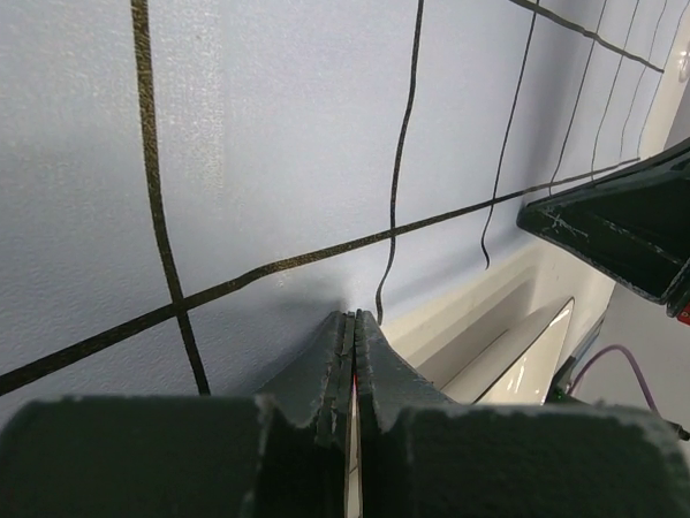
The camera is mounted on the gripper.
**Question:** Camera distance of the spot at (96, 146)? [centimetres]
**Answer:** Its depth is about 7.8 centimetres.

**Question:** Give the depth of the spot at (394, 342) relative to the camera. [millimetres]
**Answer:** It's roughly 189 millimetres from the lens.

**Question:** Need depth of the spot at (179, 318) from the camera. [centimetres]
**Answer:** About 10.1 centimetres from the camera.

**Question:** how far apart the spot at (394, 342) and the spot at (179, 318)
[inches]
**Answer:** I'd say 4.2 inches.

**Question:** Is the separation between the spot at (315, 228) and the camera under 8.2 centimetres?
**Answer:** No

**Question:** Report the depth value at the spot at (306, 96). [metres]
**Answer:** Roughly 0.110 metres.

